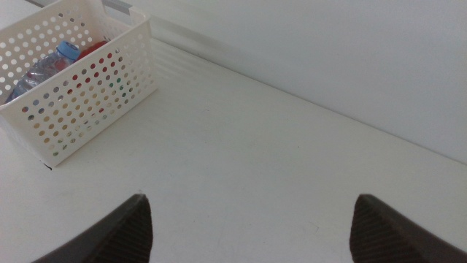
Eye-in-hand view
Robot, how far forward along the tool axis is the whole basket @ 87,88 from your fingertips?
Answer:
38.3 cm
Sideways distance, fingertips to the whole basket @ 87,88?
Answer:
left by 22.5 cm
